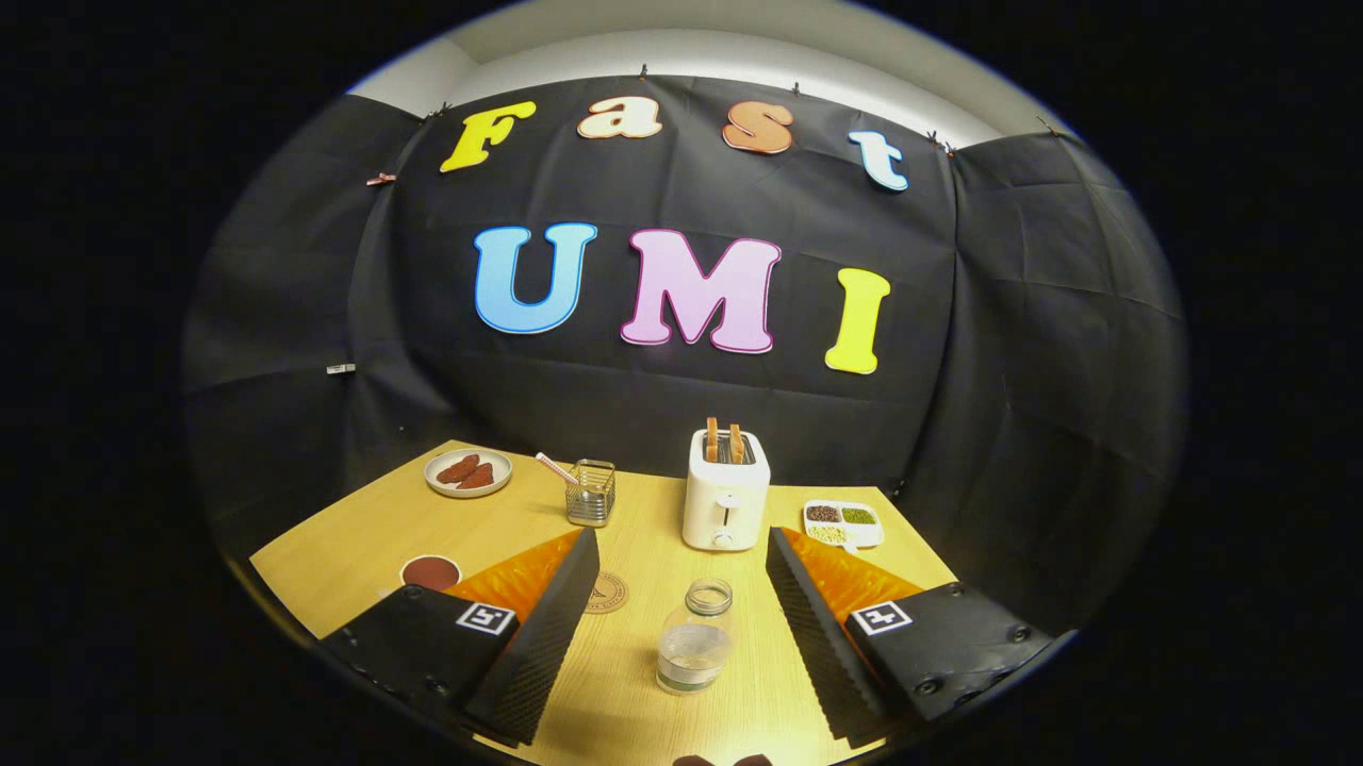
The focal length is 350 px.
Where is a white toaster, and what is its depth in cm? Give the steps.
Pixel: (726, 485)
Edges: (687, 487), (765, 494)
Apparent size = √((765 − 687)² + (494 − 487)²) = 78 px
Physical size ≈ 11.5 cm
Distance = focal length × physical size / apparent size = 350 × 11.5 / 78 = 51.6 cm
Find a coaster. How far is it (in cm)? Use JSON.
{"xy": [608, 599], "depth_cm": 37.6}
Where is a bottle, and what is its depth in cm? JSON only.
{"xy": [698, 626], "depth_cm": 20.1}
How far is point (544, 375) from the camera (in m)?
0.77
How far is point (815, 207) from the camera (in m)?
0.72
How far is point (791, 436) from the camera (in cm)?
83.9
